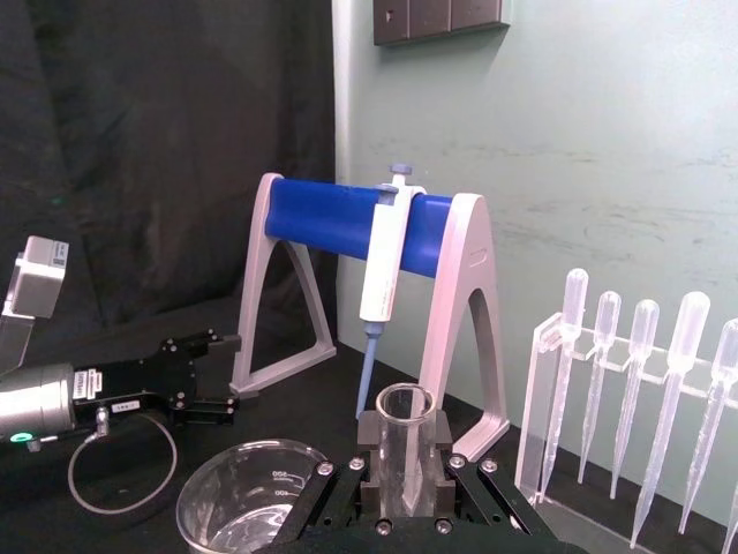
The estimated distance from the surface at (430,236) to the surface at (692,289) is 464 millimeters.
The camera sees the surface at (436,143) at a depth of 863 millimeters.
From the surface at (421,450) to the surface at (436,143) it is 800 millimeters.
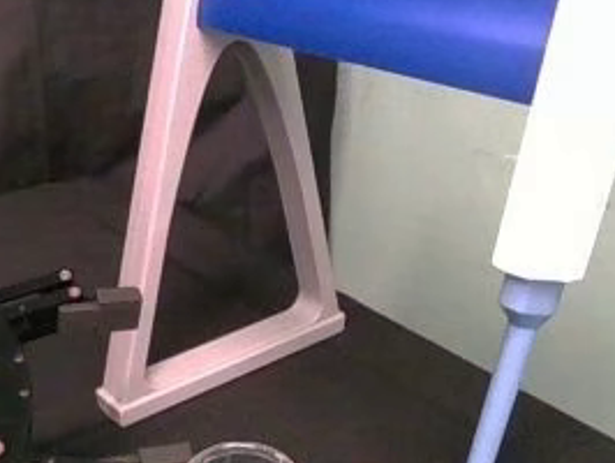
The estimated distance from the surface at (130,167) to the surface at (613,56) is 633 millimeters.
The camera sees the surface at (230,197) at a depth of 940 millimeters.
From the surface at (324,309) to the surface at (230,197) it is 376 millimeters.
